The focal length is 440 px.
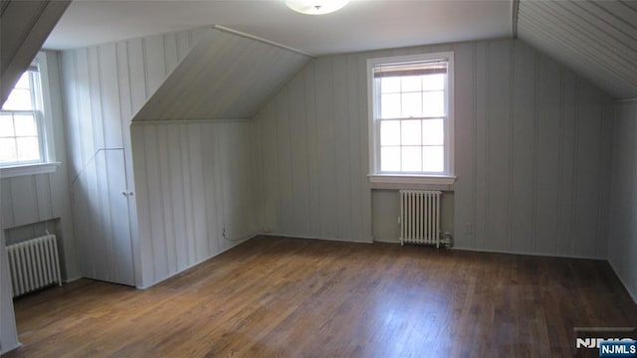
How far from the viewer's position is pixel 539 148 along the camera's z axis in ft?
15.6

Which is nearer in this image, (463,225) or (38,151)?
(38,151)

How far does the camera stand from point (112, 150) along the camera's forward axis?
4.32 m

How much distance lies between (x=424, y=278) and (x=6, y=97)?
143 inches

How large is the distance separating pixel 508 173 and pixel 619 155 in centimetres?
104

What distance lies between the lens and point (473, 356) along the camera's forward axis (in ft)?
9.37

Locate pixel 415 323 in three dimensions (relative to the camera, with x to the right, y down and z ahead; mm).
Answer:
(733, 1094, 3355)

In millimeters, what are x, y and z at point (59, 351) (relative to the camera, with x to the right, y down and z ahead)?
(-1835, 1222, 3143)

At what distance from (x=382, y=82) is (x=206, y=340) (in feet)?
11.8

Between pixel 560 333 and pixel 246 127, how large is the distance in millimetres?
4294

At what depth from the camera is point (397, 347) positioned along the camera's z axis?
3.02 meters

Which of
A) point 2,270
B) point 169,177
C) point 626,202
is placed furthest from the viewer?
point 169,177

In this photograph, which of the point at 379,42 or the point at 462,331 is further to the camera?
the point at 379,42

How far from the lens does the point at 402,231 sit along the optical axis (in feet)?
17.8

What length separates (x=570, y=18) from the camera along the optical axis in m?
2.66

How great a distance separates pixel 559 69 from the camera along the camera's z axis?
15.0 feet

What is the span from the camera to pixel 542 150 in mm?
4754

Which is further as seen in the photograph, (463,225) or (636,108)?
(463,225)

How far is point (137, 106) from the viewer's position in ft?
13.7

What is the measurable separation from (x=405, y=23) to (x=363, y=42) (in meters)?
0.88

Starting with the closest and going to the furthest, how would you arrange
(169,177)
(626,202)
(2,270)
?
(2,270) → (626,202) → (169,177)

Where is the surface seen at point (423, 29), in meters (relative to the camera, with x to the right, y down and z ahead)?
(0.99, -1.42, 4.21)

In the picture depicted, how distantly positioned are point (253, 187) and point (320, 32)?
2.60m
